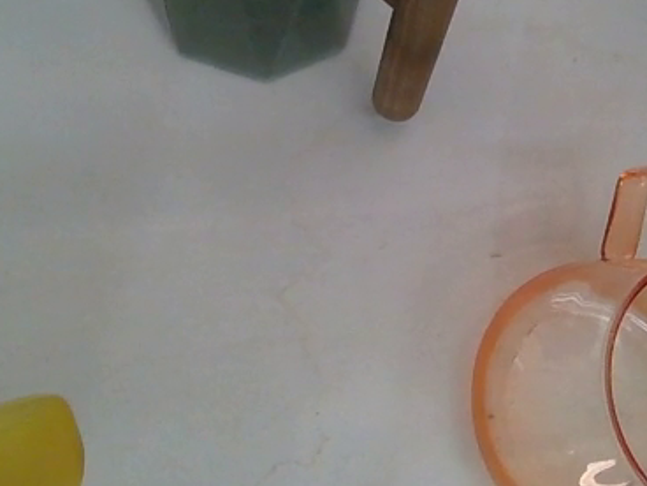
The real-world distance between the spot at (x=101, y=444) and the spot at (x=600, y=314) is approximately 7 inches.
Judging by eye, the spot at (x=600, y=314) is 11 inches from the camera.
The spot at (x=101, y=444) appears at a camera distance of 10 inches.
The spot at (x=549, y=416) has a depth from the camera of 10 inches.
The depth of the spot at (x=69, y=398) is 10 inches.
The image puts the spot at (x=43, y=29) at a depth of 11 inches.
